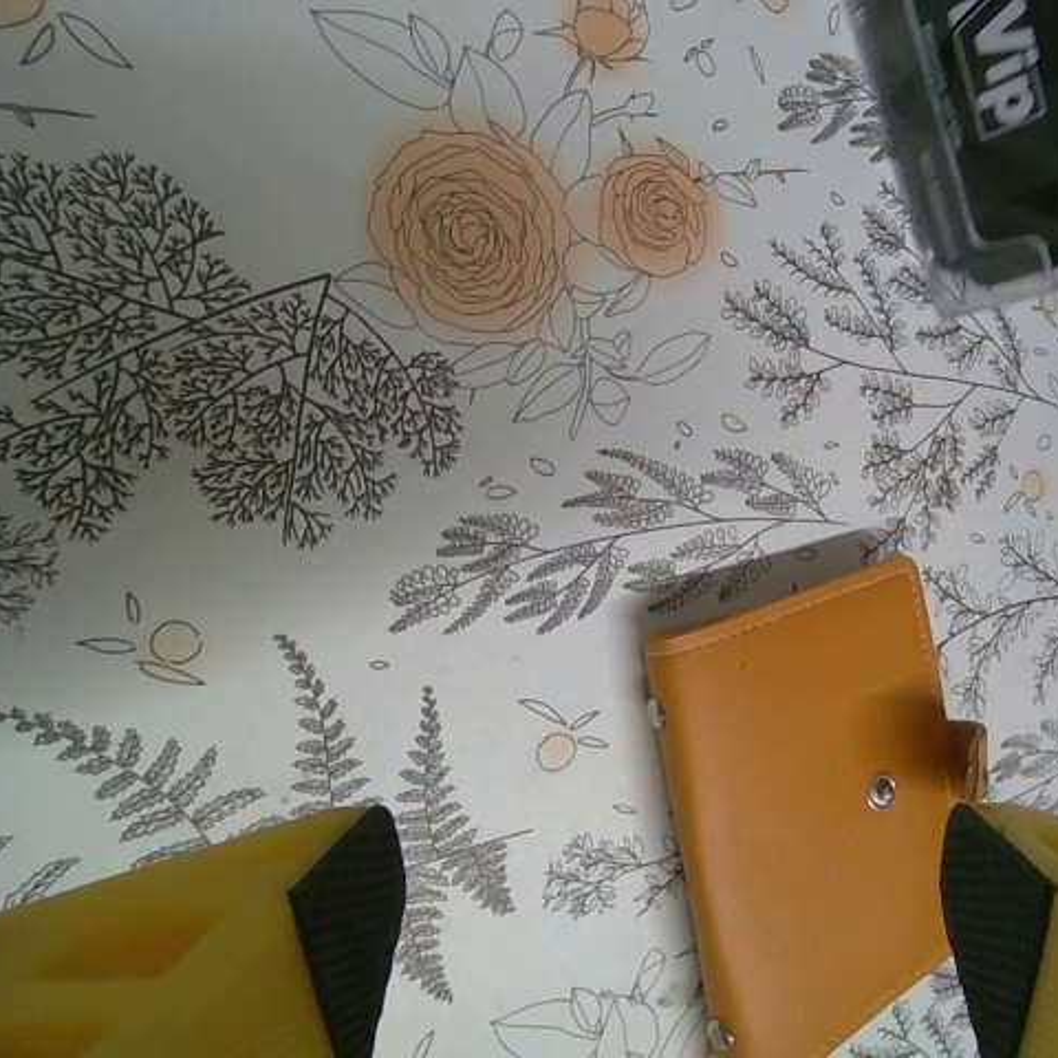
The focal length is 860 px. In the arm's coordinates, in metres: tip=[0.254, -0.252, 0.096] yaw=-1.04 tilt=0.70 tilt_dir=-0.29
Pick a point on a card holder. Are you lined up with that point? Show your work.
Card holder: pixel (816, 759)
Where the gripper would land, going straight down: (445, 715)
Offset right in the image ≈ 0.080 m
Offset up in the image ≈ -0.017 m
Image right, in the arm's axes = (cos(yaw), sin(yaw)) = (cos(-1.04), sin(-1.04)) = (0.506, -0.862)
Image up, in the arm's axes = (-sin(yaw), cos(yaw)) = (0.862, 0.506)
Move = offset right · image right + offset up · image up = 0.080 · (0.506, -0.862) + (-0.017) · (0.862, 0.506) = (0.026, -0.078) m
New position = tip + move = (0.254, -0.252) + (0.026, -0.078) = (0.280, -0.330) m
Length of the move = √(0.026² + (-0.078)²) = 0.082 m
Lined up (within 0.02 m)? 0.082 ≥ 0.02, so no
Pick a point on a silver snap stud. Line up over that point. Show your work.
Silver snap stud: pixel (884, 787)
Where the gripper would land, going straight down: (445, 715)
Offset right in the image ≈ 0.101 m
Offset up in the image ≈ -0.028 m
Image right, in the arm's axes = (cos(yaw), sin(yaw)) = (cos(-1.04), sin(-1.04)) = (0.506, -0.862)
Image up, in the arm's axes = (-sin(yaw), cos(yaw)) = (0.862, 0.506)
Move = offset right · image right + offset up · image up = 0.101 · (0.506, -0.862) + (-0.028) · (0.862, 0.506) = (0.027, -0.101) m
New position = tip + move = (0.254, -0.252) + (0.027, -0.101) = (0.281, -0.353) m
Length of the move = √(0.027² + (-0.101)²) = 0.105 m
Lined up to begin with (within 0.02 m)? 0.105 ≥ 0.02, so no
